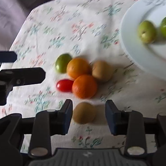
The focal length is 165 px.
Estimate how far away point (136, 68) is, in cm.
21.3
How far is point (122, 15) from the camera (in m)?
0.289
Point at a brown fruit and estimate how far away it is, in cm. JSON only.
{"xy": [84, 112], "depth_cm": 18.5}
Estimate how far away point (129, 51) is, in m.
0.215
